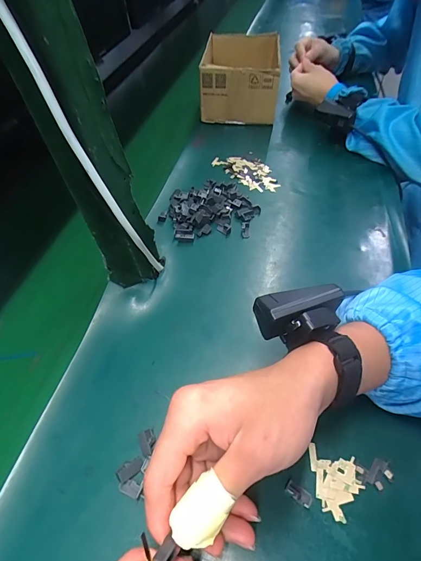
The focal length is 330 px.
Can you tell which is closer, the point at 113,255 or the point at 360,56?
the point at 113,255

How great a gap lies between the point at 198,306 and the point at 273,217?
18.6cm

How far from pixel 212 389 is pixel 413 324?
168 mm

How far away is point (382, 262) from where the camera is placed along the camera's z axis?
0.413 metres

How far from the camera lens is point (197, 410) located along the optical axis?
189 mm

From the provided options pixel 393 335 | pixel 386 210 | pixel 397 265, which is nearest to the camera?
pixel 393 335

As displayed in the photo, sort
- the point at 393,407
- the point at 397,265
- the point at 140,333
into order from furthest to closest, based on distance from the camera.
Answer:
1. the point at 397,265
2. the point at 140,333
3. the point at 393,407

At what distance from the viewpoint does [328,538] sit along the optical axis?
247mm

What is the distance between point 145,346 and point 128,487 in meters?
0.132

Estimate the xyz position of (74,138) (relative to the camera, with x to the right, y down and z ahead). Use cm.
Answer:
(-10.7, -11.1, 25.7)

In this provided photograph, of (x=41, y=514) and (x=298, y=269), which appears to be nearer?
(x=41, y=514)

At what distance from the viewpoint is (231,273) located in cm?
41.8

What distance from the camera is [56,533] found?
0.255 m

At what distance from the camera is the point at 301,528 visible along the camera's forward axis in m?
0.251

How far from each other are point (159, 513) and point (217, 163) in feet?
1.707

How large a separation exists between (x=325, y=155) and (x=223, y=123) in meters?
0.217

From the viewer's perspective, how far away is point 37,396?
1.127ft

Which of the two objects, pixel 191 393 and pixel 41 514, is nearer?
pixel 191 393

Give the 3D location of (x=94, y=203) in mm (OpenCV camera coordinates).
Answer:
(-109, -72, 309)

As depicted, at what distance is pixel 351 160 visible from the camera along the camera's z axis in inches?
21.89

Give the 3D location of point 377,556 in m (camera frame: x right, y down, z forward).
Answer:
(0.121, 0.201, 0.239)

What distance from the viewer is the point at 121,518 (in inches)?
10.22

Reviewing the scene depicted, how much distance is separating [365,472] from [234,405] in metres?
0.164
